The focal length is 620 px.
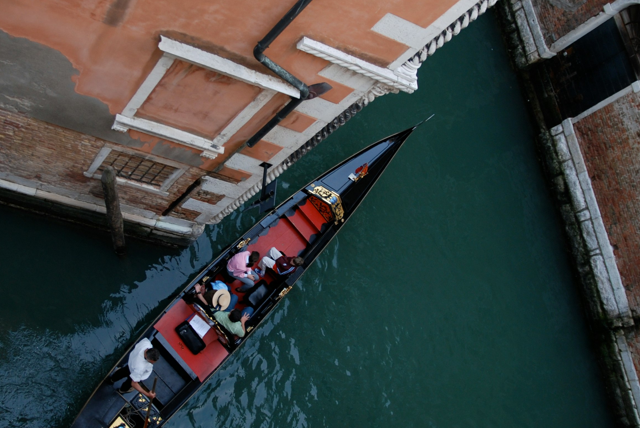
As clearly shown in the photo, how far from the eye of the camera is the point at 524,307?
10041 mm

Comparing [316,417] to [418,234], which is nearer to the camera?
[316,417]

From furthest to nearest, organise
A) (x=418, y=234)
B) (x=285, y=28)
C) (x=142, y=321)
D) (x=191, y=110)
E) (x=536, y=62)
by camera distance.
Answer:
(x=536, y=62), (x=418, y=234), (x=142, y=321), (x=191, y=110), (x=285, y=28)

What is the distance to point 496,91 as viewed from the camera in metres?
11.8

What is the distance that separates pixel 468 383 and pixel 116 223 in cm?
533

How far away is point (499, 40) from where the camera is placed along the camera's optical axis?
12322 millimetres

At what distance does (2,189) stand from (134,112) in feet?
7.60

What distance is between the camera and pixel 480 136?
11118 millimetres

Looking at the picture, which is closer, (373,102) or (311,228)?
(311,228)

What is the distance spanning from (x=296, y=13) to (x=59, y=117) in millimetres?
2846

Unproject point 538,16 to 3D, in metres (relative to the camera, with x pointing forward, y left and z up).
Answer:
(12.01, -4.11, 3.74)

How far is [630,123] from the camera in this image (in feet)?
34.7

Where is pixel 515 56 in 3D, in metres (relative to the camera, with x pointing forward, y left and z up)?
(12.16, -3.74, 3.01)

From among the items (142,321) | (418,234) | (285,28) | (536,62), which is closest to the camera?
(285,28)

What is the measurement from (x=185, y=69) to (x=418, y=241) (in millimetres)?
5028

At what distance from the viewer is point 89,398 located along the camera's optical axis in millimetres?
6583

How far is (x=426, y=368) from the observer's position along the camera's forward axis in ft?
28.8

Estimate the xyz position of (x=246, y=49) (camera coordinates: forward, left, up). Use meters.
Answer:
(5.60, 0.67, 1.48)

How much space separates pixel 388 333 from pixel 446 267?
155 cm

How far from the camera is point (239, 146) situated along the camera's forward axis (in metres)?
6.94

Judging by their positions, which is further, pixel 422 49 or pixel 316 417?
pixel 316 417

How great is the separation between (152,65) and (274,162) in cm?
205

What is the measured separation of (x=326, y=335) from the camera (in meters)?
8.39
